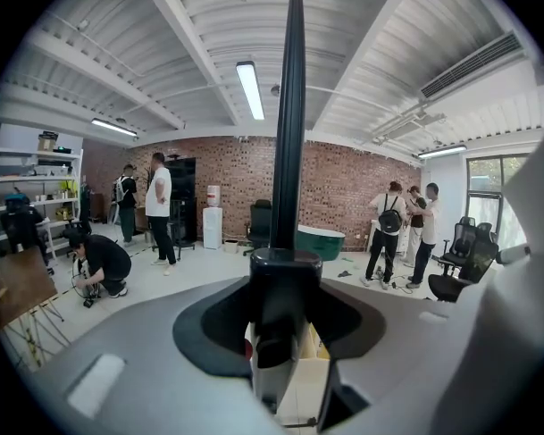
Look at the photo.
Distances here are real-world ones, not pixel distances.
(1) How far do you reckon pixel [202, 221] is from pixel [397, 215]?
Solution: Around 3.39 m.
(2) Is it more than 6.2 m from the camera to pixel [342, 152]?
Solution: No.
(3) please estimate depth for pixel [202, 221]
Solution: Around 2.81 m.
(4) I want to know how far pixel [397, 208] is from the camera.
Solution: Around 1.24 m.
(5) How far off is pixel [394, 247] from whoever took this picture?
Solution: Around 1.36 m.
